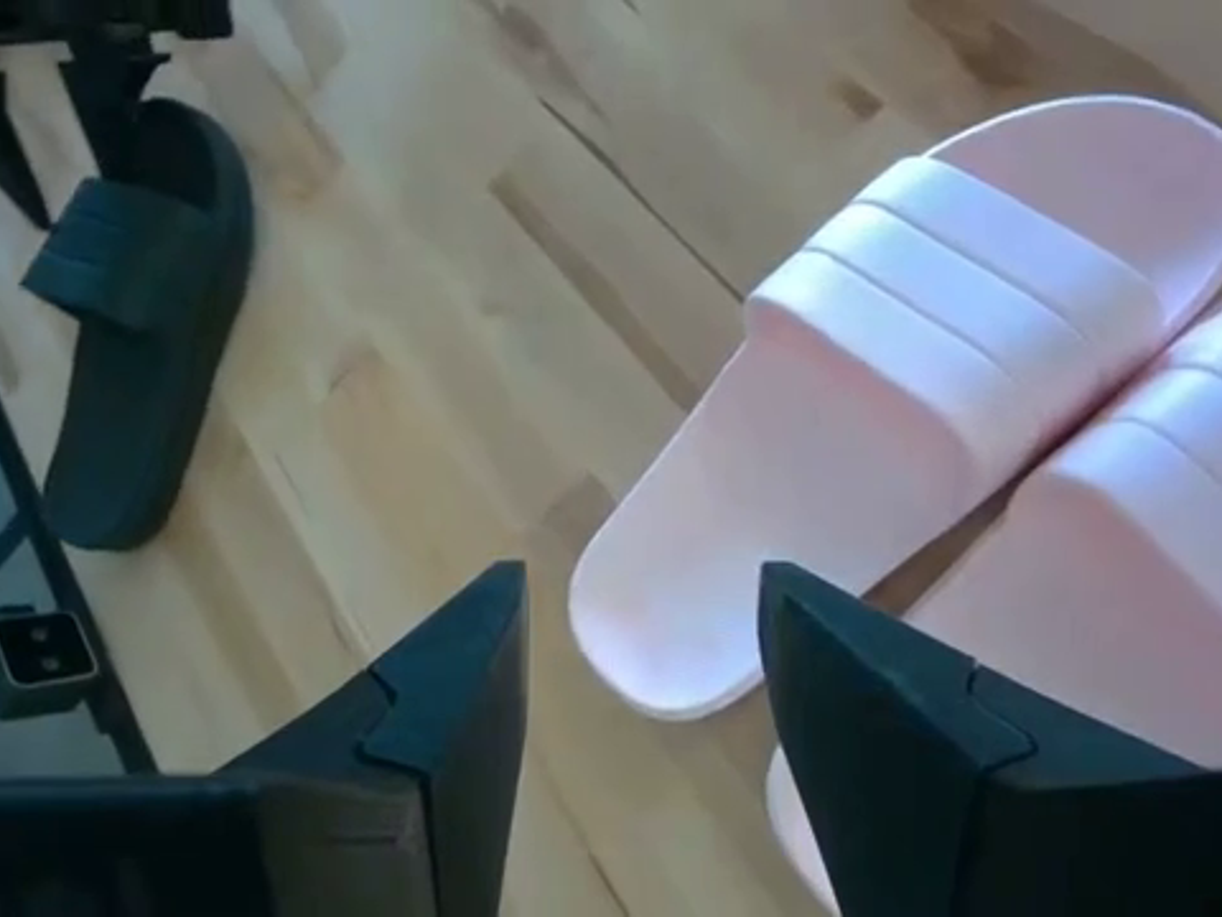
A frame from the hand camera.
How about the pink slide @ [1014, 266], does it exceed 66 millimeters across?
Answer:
Yes
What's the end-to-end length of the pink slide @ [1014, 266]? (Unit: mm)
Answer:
251
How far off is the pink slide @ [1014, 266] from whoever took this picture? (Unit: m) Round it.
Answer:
0.24
